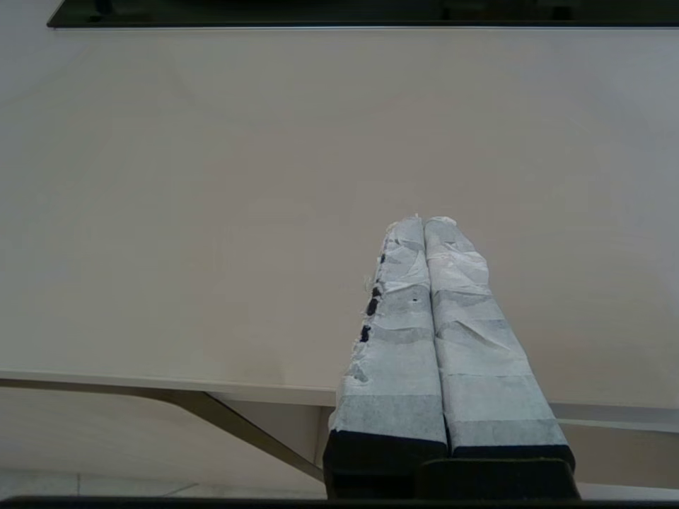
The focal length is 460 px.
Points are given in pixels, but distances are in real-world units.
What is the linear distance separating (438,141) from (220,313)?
172mm

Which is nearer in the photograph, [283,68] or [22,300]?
[22,300]

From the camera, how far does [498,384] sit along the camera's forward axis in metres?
0.08

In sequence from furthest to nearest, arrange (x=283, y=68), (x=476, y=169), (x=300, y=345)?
(x=283, y=68)
(x=476, y=169)
(x=300, y=345)

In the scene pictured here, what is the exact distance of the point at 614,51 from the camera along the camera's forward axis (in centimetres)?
31.7

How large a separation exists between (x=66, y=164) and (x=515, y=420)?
341 millimetres

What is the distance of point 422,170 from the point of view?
0.29 meters

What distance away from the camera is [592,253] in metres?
0.24

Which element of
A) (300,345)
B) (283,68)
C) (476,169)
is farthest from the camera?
(283,68)

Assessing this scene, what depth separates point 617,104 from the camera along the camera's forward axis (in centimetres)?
29.3

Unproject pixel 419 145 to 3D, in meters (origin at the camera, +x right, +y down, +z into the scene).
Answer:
(0.053, -0.071, 0.297)

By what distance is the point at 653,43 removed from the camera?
31.7 cm

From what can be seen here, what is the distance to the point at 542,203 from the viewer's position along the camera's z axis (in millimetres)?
262

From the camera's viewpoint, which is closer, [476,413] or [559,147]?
[476,413]

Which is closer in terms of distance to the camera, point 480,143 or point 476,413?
point 476,413

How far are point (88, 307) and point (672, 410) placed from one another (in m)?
0.30

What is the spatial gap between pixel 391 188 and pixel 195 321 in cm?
13.6

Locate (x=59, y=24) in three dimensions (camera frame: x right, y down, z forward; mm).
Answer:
(-233, -192, 408)

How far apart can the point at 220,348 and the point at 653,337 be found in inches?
8.67

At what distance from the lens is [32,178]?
1.060 ft

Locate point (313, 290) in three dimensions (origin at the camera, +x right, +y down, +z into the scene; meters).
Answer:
(-0.013, 0.020, 0.253)

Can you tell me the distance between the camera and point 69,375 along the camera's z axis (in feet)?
0.81

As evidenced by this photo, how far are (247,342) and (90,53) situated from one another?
29.3 centimetres
